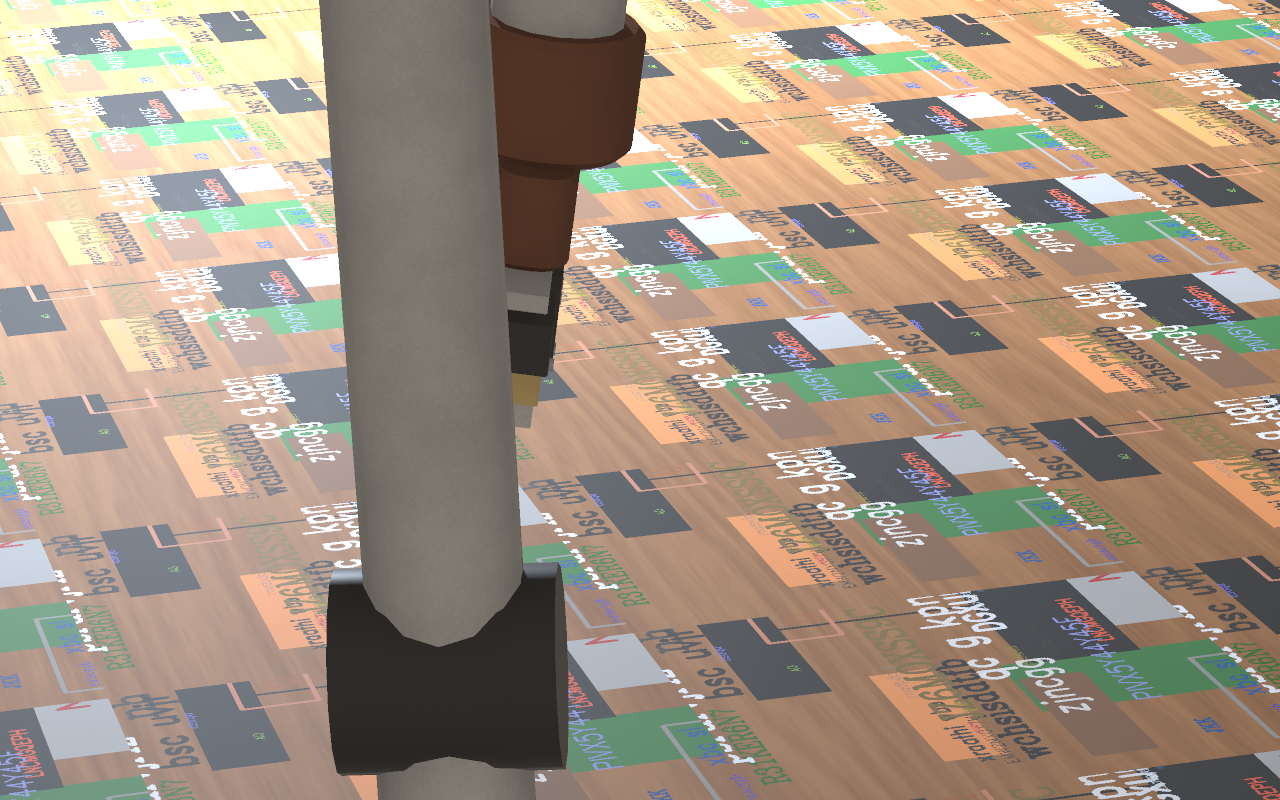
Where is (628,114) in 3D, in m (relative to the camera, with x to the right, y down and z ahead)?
(-0.004, -0.094, 1.576)

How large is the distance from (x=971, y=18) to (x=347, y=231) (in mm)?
1517

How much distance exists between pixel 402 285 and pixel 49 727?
476 mm

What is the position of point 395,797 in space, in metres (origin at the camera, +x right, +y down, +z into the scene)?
(-0.068, 0.110, 1.330)

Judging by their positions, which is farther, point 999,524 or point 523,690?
point 999,524

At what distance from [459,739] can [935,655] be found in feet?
1.46

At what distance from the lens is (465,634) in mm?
1308

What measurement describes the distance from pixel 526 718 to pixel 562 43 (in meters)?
0.32

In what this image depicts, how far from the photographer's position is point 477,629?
4.292 feet

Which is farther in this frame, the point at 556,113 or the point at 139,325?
the point at 139,325

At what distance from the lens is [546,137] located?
1.56 metres

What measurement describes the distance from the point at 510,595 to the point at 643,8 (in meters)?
1.53

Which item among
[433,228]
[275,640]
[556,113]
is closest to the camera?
[433,228]

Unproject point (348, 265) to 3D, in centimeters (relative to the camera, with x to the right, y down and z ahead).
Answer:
(-7.7, -3.6, 127.6)

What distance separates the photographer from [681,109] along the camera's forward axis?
2567 mm

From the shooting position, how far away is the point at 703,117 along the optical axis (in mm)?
2547

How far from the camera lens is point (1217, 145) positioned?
2.44m

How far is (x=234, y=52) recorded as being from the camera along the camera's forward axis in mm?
2751

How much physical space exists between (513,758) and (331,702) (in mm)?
53

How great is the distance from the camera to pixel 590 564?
6.048 ft

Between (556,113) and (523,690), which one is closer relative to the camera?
(523,690)

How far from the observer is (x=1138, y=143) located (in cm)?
245.1

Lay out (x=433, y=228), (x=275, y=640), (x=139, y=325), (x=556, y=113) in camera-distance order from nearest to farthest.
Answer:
(x=433, y=228), (x=556, y=113), (x=275, y=640), (x=139, y=325)
